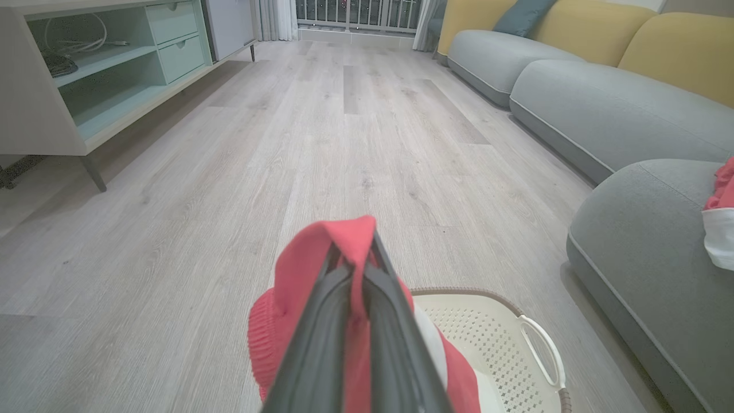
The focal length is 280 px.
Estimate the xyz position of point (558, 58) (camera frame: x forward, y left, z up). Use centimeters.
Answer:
(162.7, -116.0, 83.2)

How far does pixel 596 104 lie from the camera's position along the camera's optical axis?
111.3 centimetres

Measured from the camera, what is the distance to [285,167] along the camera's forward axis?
109.3 cm

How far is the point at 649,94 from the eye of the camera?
40.19 inches

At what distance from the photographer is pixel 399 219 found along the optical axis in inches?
35.15

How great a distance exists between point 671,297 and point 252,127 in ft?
4.944

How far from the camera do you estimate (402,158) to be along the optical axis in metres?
1.229

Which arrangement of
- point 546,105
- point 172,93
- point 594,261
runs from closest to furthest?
point 594,261 < point 172,93 < point 546,105

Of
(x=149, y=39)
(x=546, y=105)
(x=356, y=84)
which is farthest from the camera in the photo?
(x=356, y=84)

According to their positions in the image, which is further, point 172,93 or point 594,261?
point 172,93

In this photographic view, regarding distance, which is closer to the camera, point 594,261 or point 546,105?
point 594,261

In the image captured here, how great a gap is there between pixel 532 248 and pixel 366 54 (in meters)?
2.880

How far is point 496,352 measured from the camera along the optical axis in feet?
1.684

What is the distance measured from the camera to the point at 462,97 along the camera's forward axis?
81.58 inches

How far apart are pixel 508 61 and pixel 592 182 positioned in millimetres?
981

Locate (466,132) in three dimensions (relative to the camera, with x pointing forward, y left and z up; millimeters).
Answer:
(1526, -556, 360)

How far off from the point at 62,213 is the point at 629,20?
2.840 metres

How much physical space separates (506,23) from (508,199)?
2271 millimetres

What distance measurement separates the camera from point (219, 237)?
0.779m

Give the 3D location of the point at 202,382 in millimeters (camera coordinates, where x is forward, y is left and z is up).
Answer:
(496, 294, -336)

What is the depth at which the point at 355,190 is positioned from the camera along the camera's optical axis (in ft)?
3.302

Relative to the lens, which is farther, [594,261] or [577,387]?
[594,261]

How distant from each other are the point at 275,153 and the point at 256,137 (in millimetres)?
178
